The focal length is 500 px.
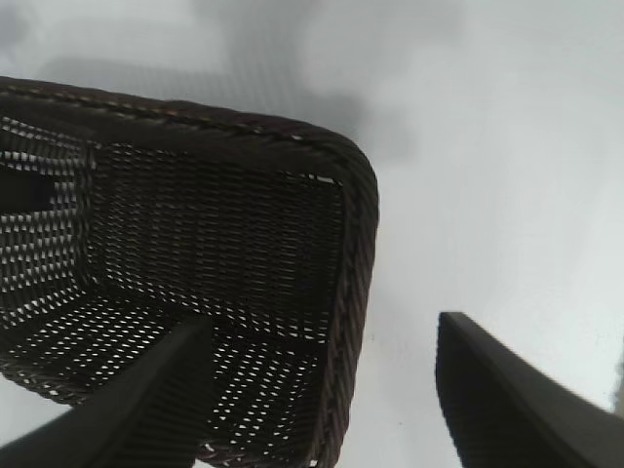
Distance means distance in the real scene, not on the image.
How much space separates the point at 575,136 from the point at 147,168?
313mm

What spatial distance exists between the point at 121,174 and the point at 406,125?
0.748 ft

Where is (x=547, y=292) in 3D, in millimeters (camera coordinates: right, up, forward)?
(156, -47, 339)

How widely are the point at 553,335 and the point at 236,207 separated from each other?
0.787 feet

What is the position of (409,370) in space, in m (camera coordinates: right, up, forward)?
(0.068, -0.107, 0.366)

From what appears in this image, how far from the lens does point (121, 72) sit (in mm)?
404

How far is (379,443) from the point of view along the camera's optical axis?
372 mm

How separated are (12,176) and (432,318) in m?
0.31

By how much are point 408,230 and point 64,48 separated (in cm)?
31.8

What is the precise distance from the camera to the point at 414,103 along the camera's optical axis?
1.180 ft

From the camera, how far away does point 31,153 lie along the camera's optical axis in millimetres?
358

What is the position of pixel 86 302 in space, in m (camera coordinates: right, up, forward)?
(-0.178, -0.062, 0.392)

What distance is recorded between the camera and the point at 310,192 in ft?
1.19

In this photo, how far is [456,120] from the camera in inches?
13.87

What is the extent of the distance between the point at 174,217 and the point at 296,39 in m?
0.17

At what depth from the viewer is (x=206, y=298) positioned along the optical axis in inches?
15.16

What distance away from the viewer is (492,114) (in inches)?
13.63

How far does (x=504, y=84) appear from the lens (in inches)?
13.56
